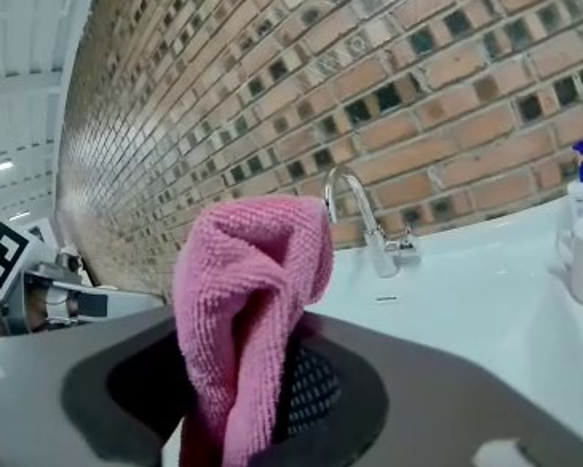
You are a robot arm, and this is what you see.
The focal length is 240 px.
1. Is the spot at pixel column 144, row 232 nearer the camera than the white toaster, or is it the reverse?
white toaster not found
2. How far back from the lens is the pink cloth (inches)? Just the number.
2.9
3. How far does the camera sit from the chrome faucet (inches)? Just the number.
19.1
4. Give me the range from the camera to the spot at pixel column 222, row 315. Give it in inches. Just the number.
2.9
